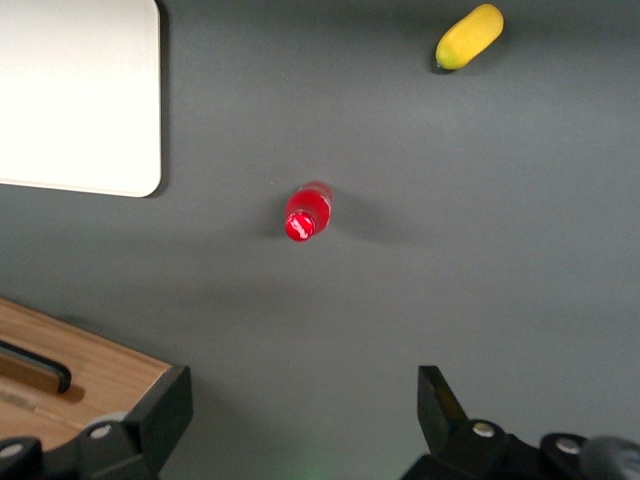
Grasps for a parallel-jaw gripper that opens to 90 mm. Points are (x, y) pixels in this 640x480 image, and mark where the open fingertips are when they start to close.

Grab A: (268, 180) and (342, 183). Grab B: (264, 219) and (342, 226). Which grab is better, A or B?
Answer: B

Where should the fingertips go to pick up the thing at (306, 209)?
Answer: [[271, 225], [333, 212]]

